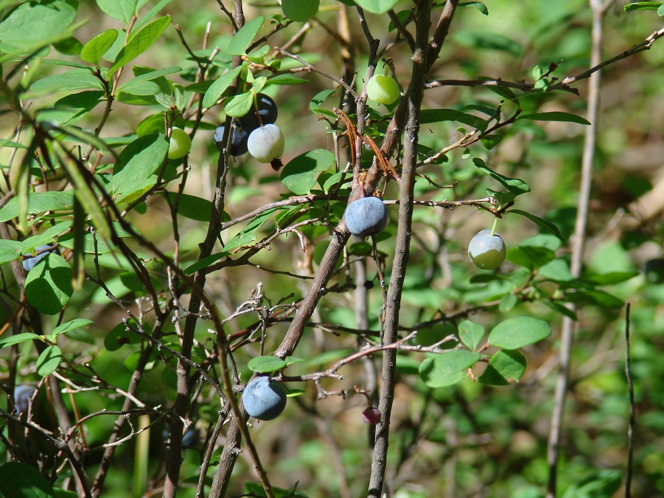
how wide the small oval leaf seen at 519,333 is? Around 7 mm.
Give me the width of the berry cluster seen at 256,133, please. Around 14 mm.
From this vantage point, how far off is the small oval leaf seen at 519,333? Around 187 mm.
Find the depth of the green leaf seen at 68,81. Around 177 mm.
